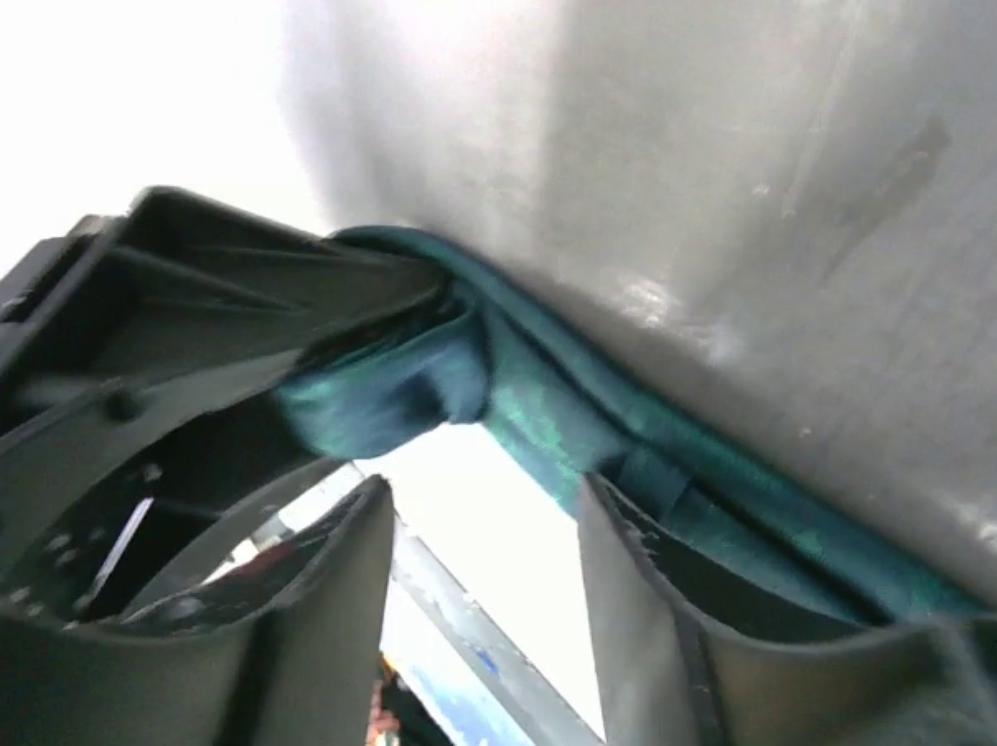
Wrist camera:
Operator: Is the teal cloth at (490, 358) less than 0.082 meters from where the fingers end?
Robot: Yes.
